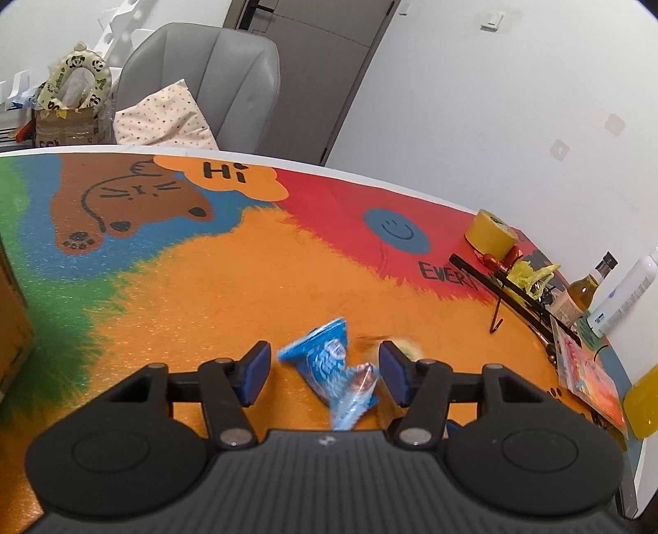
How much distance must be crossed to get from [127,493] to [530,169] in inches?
39.60

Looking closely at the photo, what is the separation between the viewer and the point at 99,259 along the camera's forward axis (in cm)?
18.3

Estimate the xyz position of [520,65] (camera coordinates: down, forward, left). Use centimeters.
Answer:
(-70.1, 68.8, -65.1)

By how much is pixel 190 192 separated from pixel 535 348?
0.439 meters

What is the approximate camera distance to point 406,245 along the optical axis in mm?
362

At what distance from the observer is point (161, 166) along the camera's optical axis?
0.297 meters

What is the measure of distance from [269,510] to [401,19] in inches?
77.31

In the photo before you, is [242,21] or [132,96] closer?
[132,96]

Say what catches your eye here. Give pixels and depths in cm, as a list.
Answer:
- dotted cushion (169, 117): 67.8 cm
- blue snack packet (333, 370): 16.1 cm
- yellow tape roll (492, 232): 41.8 cm
- grey chair (218, 82): 72.8 cm

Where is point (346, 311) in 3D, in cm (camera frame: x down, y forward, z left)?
(2.9, 24.3, -1.6)

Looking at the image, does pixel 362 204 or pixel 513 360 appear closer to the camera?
pixel 513 360

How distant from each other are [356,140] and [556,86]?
3.924ft

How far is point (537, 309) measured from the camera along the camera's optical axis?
14.42 inches

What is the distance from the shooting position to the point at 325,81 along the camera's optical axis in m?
1.584

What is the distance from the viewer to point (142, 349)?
6.11 inches

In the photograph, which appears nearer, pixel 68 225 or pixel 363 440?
pixel 363 440

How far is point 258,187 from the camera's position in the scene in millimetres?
333

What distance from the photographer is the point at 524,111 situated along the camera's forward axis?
0.711m
